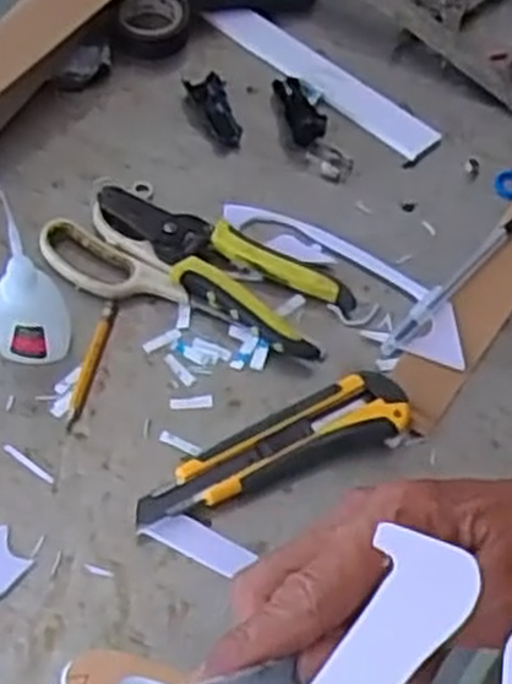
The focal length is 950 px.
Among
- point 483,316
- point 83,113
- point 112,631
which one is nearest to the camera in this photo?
point 112,631

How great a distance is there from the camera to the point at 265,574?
1.043 feet

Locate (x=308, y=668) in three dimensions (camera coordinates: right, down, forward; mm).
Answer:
(16, 100, 290)

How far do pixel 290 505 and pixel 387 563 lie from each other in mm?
244

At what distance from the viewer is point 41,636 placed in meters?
0.476

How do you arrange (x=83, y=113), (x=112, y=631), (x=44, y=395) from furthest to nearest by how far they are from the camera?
(x=83, y=113), (x=44, y=395), (x=112, y=631)

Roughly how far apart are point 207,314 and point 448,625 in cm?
34.0

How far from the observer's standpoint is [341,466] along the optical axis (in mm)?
543

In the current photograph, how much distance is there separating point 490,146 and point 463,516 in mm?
439

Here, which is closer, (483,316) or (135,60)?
(483,316)

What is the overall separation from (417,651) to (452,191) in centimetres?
44.2

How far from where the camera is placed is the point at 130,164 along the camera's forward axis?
0.651 meters

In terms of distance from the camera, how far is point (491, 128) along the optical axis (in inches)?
27.44

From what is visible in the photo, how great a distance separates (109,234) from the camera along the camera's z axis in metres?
0.601

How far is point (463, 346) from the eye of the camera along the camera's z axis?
59.1 centimetres

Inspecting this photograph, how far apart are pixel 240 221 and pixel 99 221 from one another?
93 millimetres

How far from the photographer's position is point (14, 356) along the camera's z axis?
0.556m

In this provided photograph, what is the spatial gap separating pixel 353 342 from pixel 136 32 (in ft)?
0.973

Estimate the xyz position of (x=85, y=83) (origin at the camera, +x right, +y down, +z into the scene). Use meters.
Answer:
(-0.123, -0.185, 0.682)

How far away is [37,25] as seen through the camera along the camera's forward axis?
0.665m

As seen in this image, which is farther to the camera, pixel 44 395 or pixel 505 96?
pixel 505 96

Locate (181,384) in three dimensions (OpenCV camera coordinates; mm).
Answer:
(-44, 25, 564)
